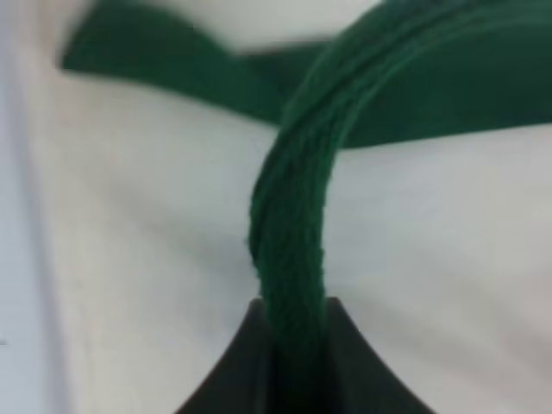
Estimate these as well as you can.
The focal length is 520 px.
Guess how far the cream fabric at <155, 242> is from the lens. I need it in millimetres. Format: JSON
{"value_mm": 211}
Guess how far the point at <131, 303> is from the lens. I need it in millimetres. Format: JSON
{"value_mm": 217}
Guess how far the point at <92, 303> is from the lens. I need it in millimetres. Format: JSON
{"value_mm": 219}
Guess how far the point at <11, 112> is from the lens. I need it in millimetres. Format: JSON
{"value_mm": 200}
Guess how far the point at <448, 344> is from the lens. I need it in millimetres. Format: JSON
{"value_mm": 222}
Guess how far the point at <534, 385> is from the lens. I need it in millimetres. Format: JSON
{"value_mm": 231}
